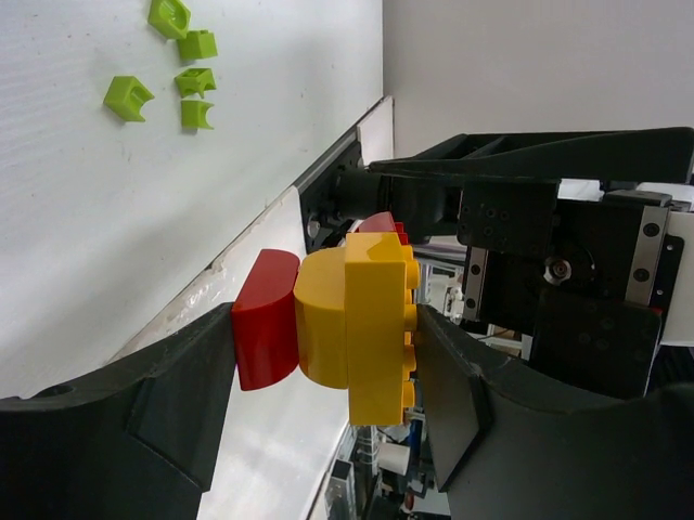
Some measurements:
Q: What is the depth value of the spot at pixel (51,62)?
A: 18.0 cm or so.
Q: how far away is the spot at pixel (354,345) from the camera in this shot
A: 14.0 cm, roughly.
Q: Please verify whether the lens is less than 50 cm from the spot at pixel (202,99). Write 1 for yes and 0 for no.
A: 1
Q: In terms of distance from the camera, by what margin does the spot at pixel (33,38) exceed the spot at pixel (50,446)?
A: Looks like 11.8 cm.
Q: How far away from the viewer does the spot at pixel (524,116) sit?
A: It's about 68.1 cm away.
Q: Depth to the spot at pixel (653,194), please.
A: The camera is 18.9 cm from the spot at pixel (653,194).
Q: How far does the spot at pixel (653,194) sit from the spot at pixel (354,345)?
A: 15.6 cm or so.
